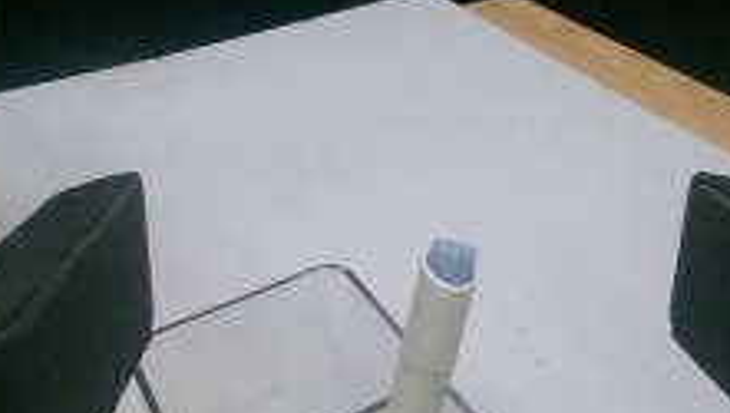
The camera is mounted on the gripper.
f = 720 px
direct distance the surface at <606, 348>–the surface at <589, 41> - 37 centimetres
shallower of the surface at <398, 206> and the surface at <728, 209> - The surface at <728, 209>
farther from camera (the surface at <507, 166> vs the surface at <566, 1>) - The surface at <566, 1>
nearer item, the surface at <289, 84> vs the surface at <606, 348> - The surface at <606, 348>
